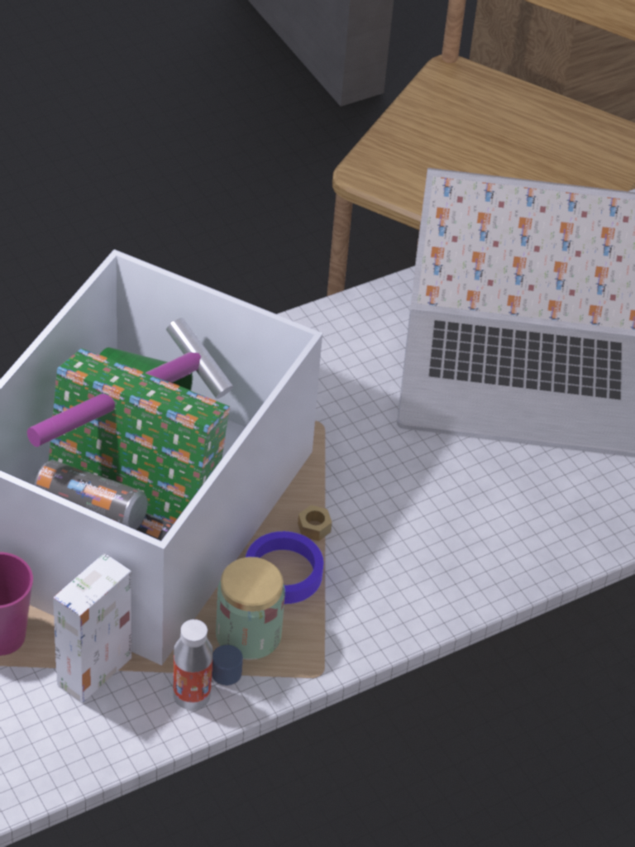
Prompt: What depth does the camera see the box near (93,627) at?
A: 18 ft
B: 8 ft
Response: B

Prompt: whats closer to the camera the spot at pixel (452,155) or the can near (93,493)
A: the spot at pixel (452,155)
B: the can near (93,493)
Response: B

Prompt: Find the real distance, not the image one, between the spot at pixel (452,155) and the box near (93,627). Roughly is fine.
Response: 4 ft

